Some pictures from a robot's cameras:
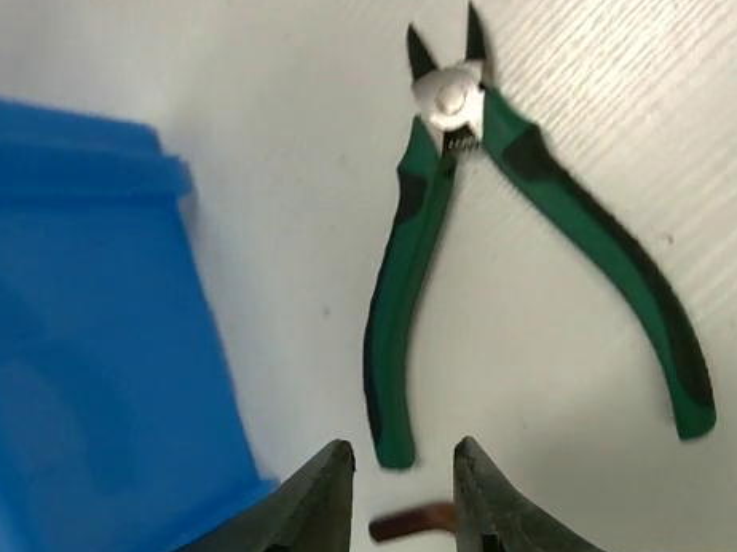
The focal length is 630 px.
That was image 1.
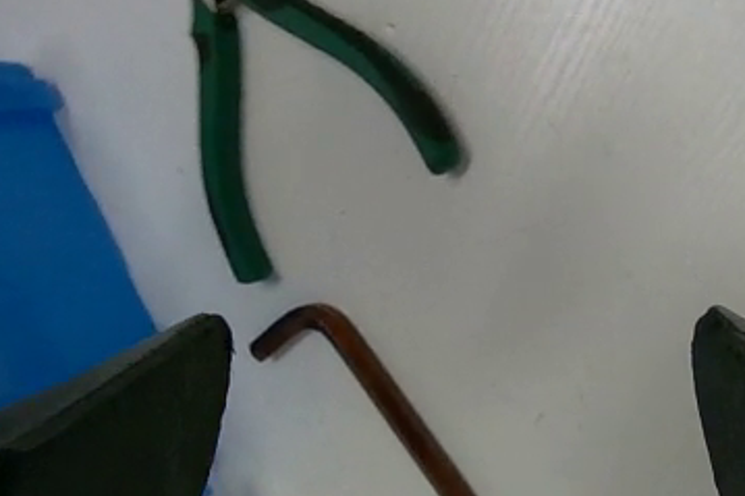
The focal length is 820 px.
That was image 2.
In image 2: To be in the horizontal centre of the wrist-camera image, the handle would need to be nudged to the right.
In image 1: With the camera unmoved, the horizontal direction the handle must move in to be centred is left.
